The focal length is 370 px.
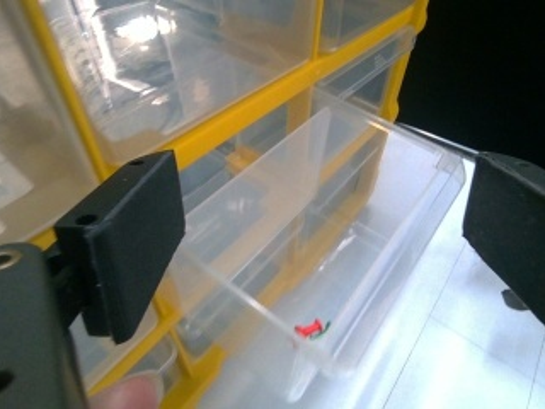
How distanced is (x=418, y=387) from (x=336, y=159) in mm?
199

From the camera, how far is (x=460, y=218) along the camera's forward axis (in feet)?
1.34

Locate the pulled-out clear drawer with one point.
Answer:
(314,256)

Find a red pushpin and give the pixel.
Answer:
(309,328)

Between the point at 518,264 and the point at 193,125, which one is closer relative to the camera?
the point at 518,264

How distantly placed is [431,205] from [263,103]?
0.09 metres

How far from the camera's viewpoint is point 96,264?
7.2cm

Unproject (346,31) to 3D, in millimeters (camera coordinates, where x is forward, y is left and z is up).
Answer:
(213, -44, 101)

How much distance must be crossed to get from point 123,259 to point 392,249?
9.1 cm

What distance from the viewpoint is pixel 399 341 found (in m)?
0.31

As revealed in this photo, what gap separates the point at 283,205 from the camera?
21.4 cm

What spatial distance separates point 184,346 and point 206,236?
10.6cm

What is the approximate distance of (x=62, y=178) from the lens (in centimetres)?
11.8

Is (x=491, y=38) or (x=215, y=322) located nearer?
(x=215, y=322)

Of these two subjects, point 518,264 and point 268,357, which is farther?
point 268,357

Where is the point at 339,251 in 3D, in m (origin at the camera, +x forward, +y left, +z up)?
(0.371, -0.069, -0.047)

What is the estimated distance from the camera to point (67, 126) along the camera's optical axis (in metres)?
0.11

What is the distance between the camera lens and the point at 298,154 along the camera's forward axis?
0.20 meters

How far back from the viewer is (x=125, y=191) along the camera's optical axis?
81 mm
